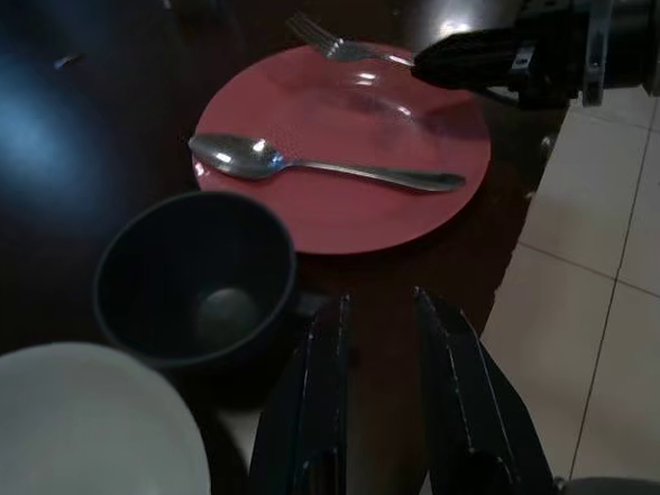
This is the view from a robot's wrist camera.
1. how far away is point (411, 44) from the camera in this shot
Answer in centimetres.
41.8 cm
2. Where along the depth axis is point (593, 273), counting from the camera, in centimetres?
99.9 cm
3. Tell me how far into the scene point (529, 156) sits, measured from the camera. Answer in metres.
0.322 m
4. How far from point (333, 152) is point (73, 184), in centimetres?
19.4 cm
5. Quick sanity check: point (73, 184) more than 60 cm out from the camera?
no
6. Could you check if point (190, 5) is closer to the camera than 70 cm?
yes
